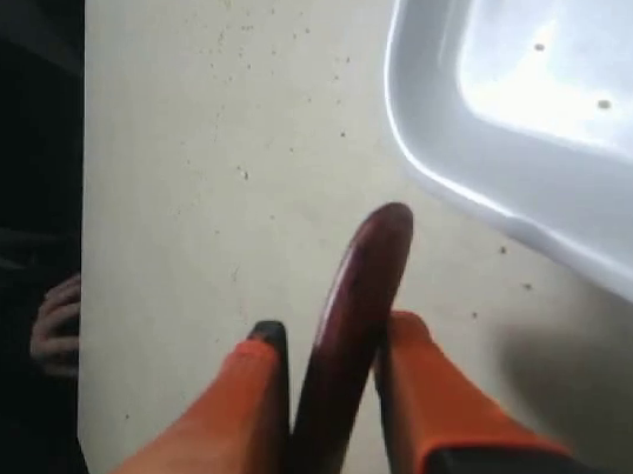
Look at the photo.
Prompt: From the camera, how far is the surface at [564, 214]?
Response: 4 inches

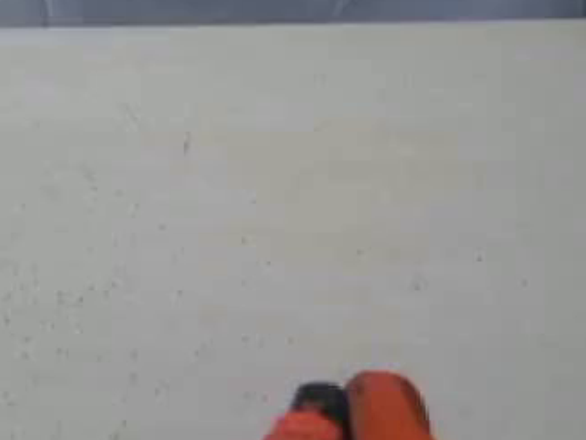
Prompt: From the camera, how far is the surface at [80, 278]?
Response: 17 inches

